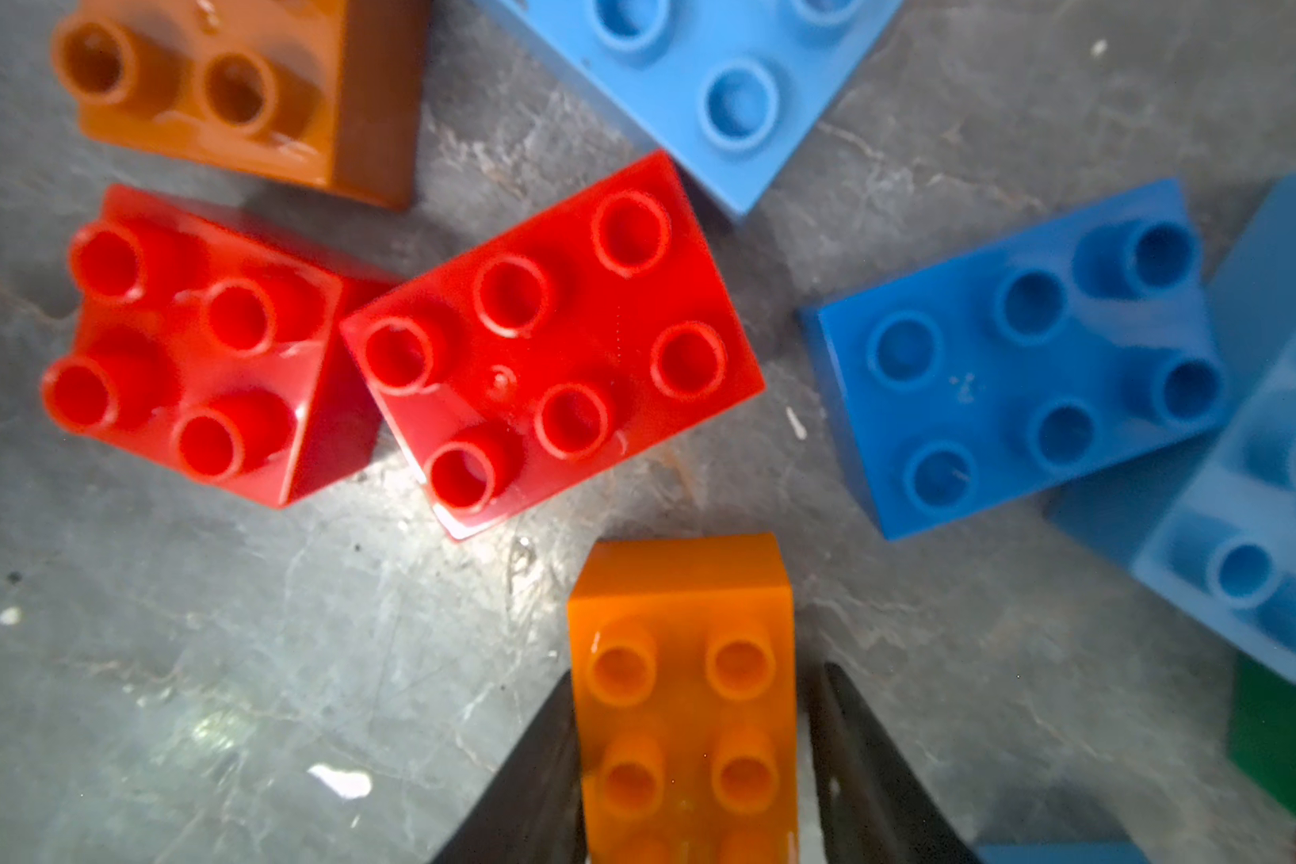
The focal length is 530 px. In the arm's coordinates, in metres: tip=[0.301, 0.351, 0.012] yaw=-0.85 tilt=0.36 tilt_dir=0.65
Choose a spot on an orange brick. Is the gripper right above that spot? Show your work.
Orange brick: at (683, 696)
Where the gripper would land: (708, 693)
Error right in the picture ≈ -0.004 m
Error up in the picture ≈ 0.012 m
Picture right, in the arm's axes = (cos(yaw), sin(yaw)) = (cos(-0.85), sin(-0.85)) = (0.660, -0.751)
Picture up, in the arm's axes = (-sin(yaw), cos(yaw)) = (0.751, 0.660)
Move = error right · picture right + error up · picture up = -0.004 · (0.660, -0.751) + 0.012 · (0.751, 0.660) = (0.006, 0.011) m
Target = tip + move = (0.301, 0.351) + (0.006, 0.011) = (0.307, 0.362) m
Distance to move = √(0.006² + 0.011²) = 0.013 m
Lined up (within 0.02 m)? 0.013 < 0.02, so yes
